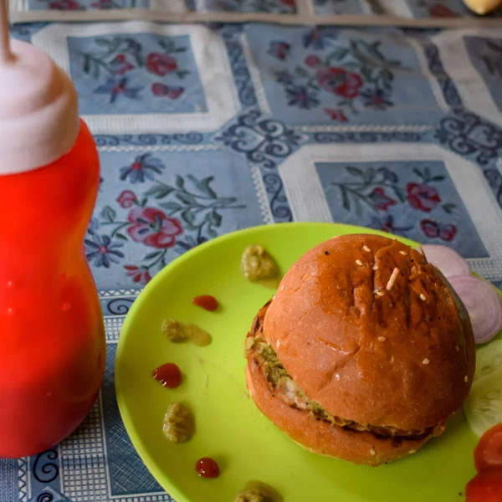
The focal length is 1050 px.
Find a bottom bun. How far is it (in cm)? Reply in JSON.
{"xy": [325, 431], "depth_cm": 43.6}
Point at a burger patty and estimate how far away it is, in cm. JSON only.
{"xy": [312, 407], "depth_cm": 44.2}
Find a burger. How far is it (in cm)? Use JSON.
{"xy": [361, 351], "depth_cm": 42.3}
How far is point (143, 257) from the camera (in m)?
0.556
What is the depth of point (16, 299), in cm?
39.2
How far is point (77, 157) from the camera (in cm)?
37.6
